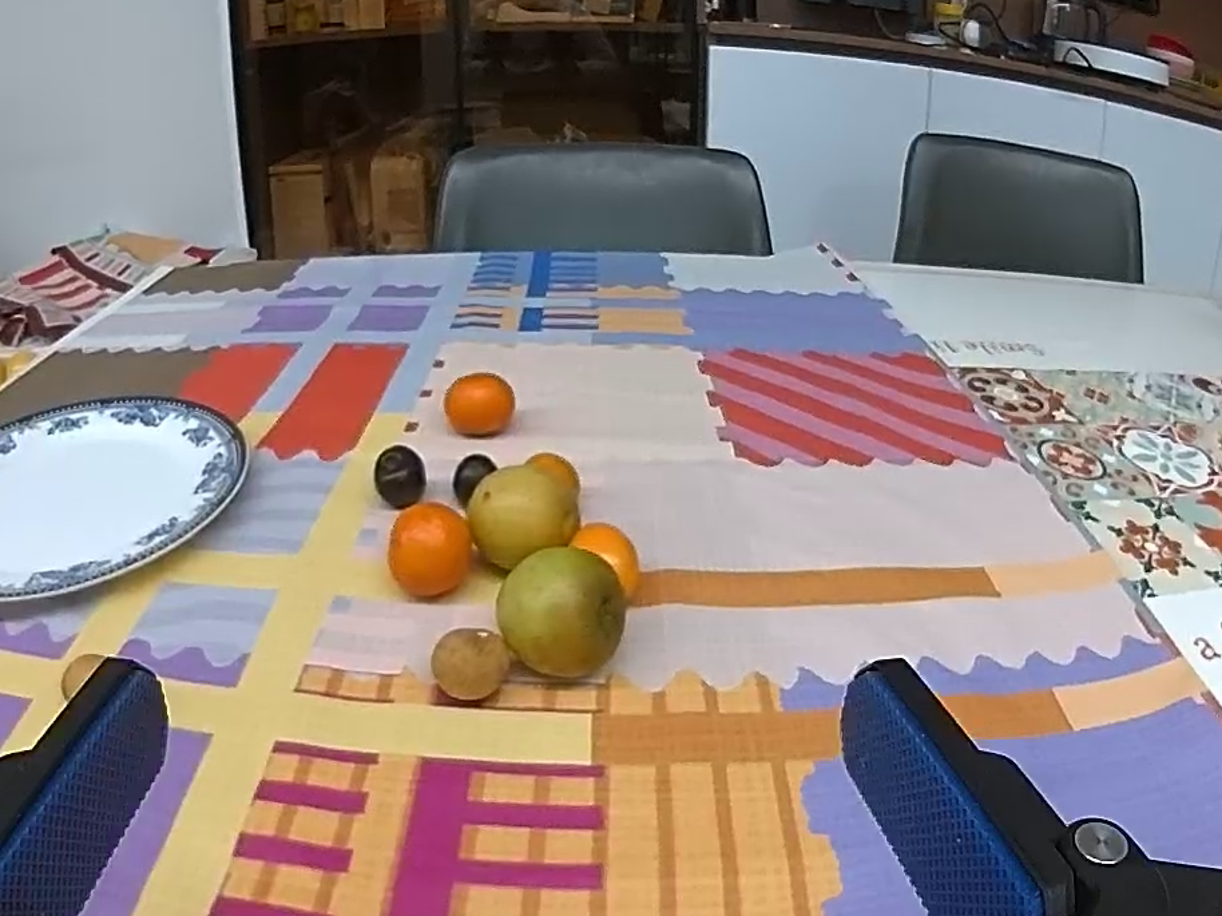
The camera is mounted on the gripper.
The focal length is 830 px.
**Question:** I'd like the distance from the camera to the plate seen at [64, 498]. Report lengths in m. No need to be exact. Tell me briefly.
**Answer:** From the viewpoint of this photo, the plate seen at [64, 498] is 0.42 meters away.

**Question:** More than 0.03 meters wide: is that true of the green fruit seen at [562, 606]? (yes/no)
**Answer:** Yes

